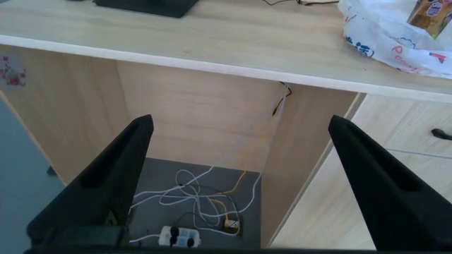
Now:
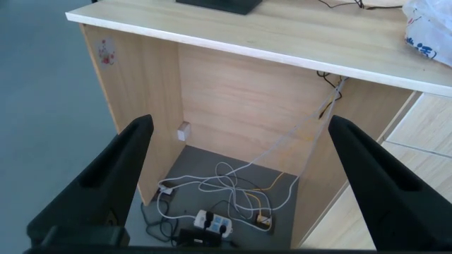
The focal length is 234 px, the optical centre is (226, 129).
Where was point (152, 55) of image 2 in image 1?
[81, 67]
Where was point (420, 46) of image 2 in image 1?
[359, 45]
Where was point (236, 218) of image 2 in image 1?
[204, 227]
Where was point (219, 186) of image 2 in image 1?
[182, 196]
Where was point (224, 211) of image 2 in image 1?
[190, 223]
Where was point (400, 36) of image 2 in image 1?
[339, 33]
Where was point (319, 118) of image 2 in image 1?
[273, 114]
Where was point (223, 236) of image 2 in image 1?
[192, 248]
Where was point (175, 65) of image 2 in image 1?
[113, 74]
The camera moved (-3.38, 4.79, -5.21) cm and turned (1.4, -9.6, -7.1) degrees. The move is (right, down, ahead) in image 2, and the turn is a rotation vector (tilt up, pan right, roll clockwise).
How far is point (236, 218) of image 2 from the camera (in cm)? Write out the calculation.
In image 1: (204, 227)
Lens distortion: small
Without the rotation = (204, 227) rotated by (-1.4, 9.6, 7.1) degrees = (231, 232)
Parallax in y = 232 − 218 = 14 px
Pixels from centre = 232 − 129 = 103 px
Depth = (focal length × move down − pixels from centre × move ahead) ÷ parallax = (234 × 4.79 − 103 × (-5.21)) ÷ 14 = (1120.86 − (-536.63)) ÷ 14 = 1657.49 ÷ 14 = 118.4 cm
